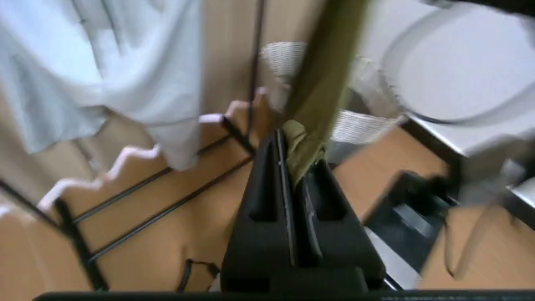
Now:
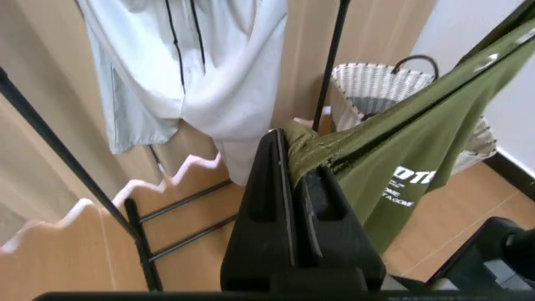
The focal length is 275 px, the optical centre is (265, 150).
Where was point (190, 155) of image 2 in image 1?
[125, 147]
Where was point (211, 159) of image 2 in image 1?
[149, 148]
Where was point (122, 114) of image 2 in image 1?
[34, 107]
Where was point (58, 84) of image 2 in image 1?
out of view
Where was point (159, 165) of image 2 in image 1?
[89, 160]
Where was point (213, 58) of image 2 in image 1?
[128, 37]
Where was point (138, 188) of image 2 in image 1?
[69, 187]
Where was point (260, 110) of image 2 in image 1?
[187, 90]
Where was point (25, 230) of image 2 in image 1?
out of view
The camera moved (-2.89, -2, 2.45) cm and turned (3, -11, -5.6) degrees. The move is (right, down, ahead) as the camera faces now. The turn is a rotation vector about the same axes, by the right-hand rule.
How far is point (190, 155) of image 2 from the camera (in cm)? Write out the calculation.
Same point in image 1: (125, 147)
Lens distortion: small
Without the rotation = (125, 147) rotated by (-3, 11, 5.6) degrees = (186, 151)
Shift in x = 186 − 190 = -4 px, too small to triangulate
Depth by eye ≈ 122.7 cm
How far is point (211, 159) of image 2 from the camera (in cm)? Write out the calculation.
Same point in image 1: (149, 148)
Lens distortion: small
Without the rotation = (149, 148) rotated by (-3, 11, 5.6) degrees = (207, 154)
Shift in y = 154 − 159 = -5 px, too small to triangulate
Depth by eye ≈ 125.5 cm
